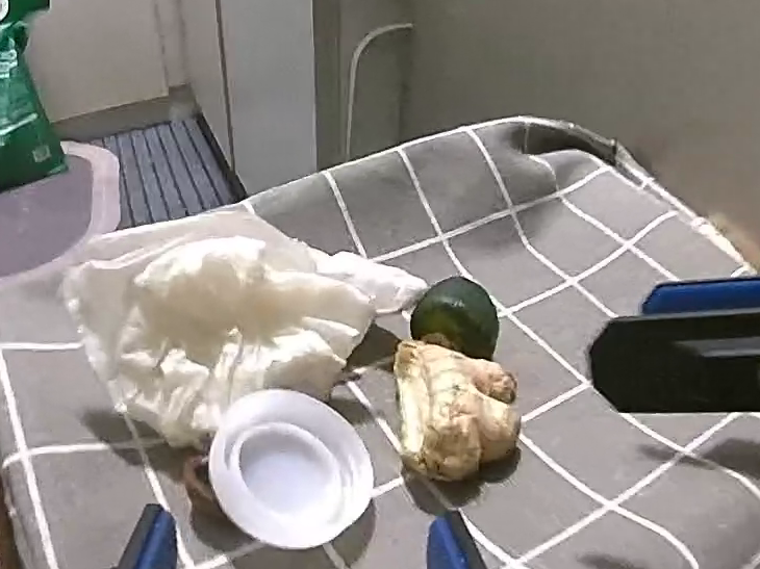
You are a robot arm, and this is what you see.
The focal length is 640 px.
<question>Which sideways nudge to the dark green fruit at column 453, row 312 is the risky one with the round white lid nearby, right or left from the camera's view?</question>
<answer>left</answer>
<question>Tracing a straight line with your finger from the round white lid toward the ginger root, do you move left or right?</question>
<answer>right</answer>
